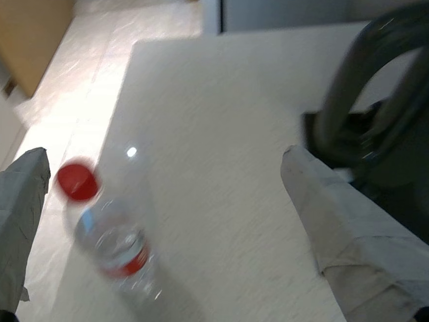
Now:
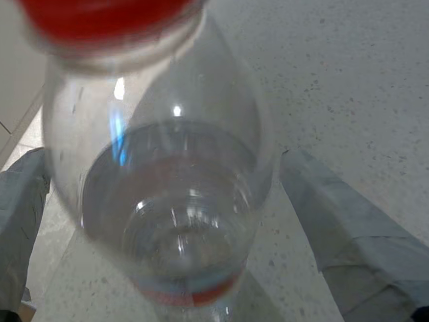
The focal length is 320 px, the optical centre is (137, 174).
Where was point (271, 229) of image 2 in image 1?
[172, 243]
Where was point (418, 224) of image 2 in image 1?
[239, 228]
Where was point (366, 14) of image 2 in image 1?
[213, 113]
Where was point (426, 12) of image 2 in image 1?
[241, 111]
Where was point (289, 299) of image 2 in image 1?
[183, 277]
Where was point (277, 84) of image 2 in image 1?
[170, 160]
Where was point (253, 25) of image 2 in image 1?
[154, 123]
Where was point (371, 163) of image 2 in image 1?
[218, 200]
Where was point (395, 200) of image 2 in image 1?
[229, 217]
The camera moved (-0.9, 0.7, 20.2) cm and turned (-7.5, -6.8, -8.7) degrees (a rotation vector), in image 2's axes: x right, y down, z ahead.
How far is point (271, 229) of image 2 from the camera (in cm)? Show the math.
Same point in image 1: (172, 243)
Lens distortion: small
Corrected for the turn = (172, 243) rotated by (7.5, 6.8, 8.7) degrees = (202, 208)
Disparity in x = 202 - 271 = -69 px
Pixels from centre = 202 - 137 = 65 px
Depth = (focal length * move right - pixels from centre * move ahead) / disparity = (320 * (-0.9) - 65 * 20.2) / (-69) = (-288 - 1313) / (-69) = -1601 / (-69) = 23.2 cm
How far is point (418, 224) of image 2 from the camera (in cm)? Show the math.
Same point in image 1: (239, 228)
Lens distortion: too large to triangulate
Estimated depth ≈ 20.6 cm
